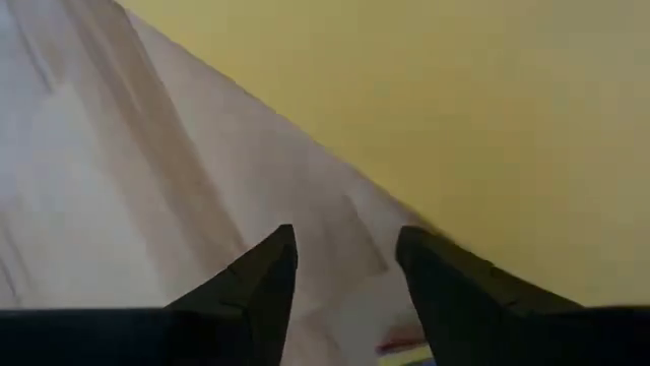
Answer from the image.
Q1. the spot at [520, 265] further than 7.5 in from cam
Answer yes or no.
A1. No.

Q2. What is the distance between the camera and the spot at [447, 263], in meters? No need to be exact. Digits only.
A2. 0.08

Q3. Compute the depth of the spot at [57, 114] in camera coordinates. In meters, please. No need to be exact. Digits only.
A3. 0.14

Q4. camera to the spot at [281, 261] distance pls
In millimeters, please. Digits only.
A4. 78

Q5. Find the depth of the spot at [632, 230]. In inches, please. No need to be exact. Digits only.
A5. 4

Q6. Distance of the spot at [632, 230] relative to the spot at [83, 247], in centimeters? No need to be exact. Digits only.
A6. 20

